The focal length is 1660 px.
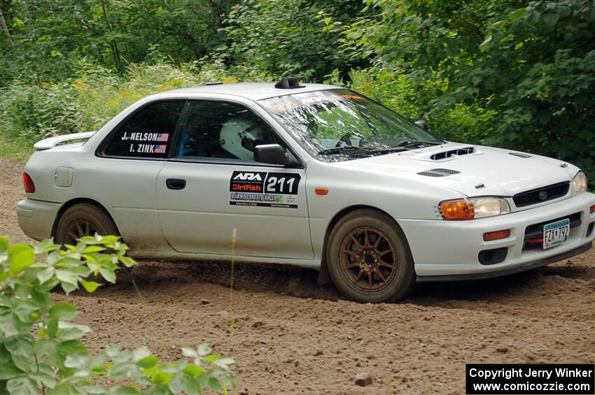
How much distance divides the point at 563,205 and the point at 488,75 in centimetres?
587

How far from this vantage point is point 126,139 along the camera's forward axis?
13.7 m

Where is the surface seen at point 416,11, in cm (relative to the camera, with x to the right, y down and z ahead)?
(135, -210, 1871)

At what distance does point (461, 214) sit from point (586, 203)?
1633mm

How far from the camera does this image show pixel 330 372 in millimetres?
8623

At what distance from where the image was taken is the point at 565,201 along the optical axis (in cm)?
1202

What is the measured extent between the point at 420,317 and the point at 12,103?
23.7m

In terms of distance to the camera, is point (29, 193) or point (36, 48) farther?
point (36, 48)

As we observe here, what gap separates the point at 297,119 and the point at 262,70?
17476 millimetres

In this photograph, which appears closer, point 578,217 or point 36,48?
point 578,217

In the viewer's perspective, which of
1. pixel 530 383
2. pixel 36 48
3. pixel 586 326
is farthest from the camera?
pixel 36 48

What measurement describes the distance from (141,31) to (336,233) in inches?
1246

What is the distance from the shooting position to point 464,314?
10368 millimetres

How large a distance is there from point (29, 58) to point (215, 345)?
3422 centimetres

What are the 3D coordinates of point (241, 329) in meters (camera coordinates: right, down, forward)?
(-0.35, 0.81, 10.19)

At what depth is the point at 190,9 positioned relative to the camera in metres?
41.3

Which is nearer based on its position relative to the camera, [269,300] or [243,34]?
[269,300]

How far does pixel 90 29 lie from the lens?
1746 inches

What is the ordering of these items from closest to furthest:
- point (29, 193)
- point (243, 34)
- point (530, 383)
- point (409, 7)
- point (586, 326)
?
point (530, 383)
point (586, 326)
point (29, 193)
point (409, 7)
point (243, 34)

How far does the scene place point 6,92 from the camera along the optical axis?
3626cm

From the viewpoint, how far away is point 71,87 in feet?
107

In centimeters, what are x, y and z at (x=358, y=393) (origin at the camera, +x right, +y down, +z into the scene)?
(29, 95, 800)

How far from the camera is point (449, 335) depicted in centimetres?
962
